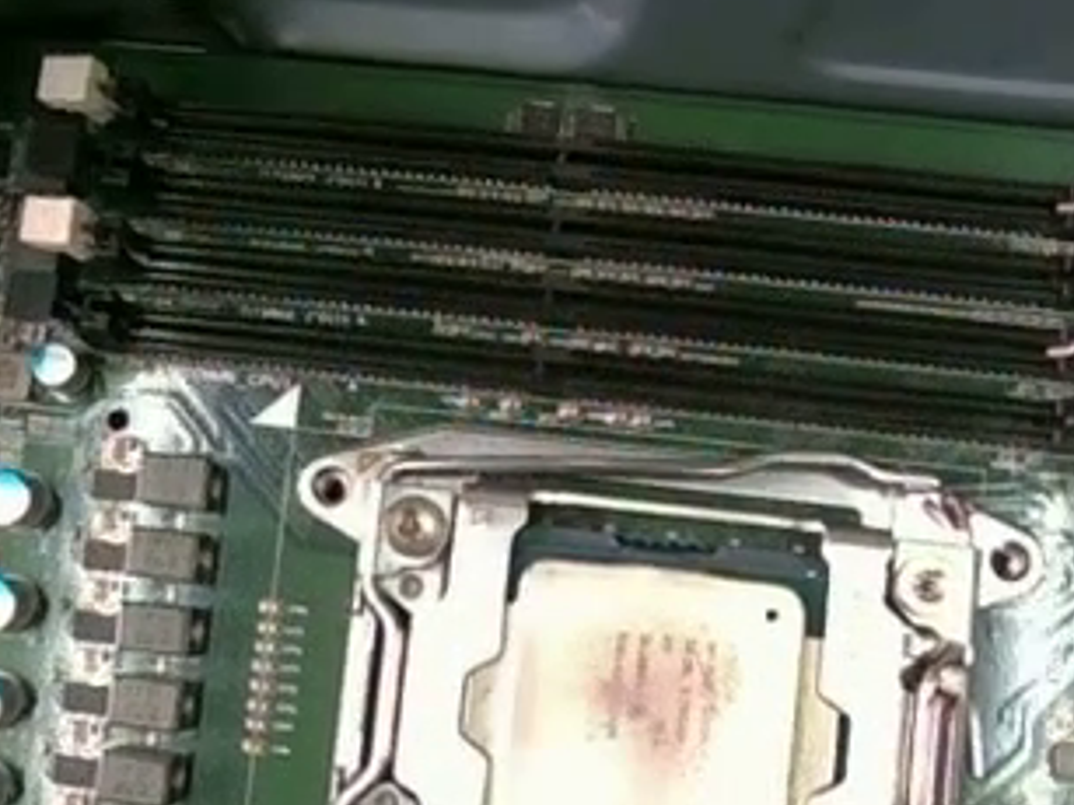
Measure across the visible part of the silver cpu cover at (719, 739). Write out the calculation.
True size ≈ 8.3 cm
Opposite edges: (343, 710), (964, 758)
Apparent size = sqrt((964 - 343)^2 + (758 - 710)^2) = 623 px
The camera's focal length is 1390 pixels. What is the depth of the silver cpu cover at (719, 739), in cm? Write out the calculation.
Distance = focal length * true size / apparent size = 1390 * 8.3 / 623 = 18.5 cm
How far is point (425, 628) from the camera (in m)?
0.19
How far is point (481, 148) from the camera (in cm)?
19.8
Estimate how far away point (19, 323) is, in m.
0.20
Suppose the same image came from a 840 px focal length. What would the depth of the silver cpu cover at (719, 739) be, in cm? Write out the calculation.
Distance = focal length * true size / apparent size = 840 * 8.3 / 623 = 11.2 cm
